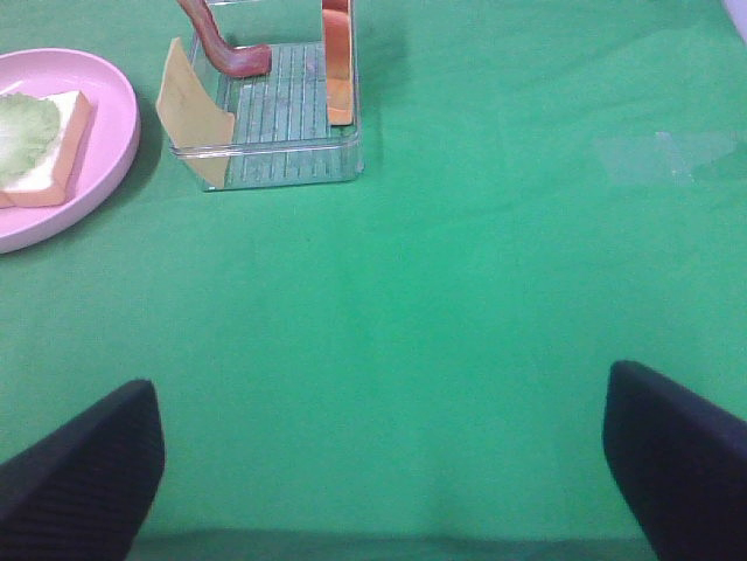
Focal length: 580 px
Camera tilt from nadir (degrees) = 32°
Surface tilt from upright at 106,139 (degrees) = 84°
